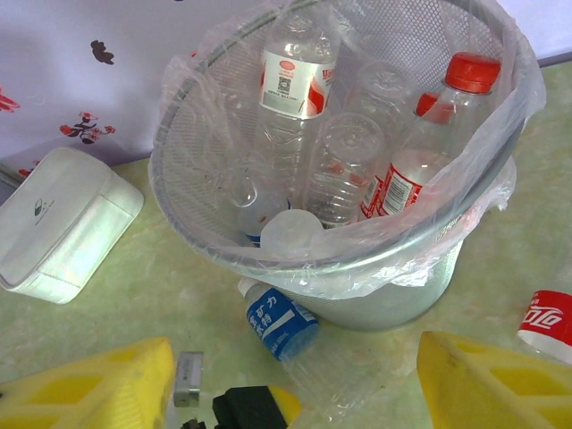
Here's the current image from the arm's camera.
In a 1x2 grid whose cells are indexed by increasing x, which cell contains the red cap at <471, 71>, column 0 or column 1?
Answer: Column 1.
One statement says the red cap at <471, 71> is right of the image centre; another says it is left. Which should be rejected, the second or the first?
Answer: The second.
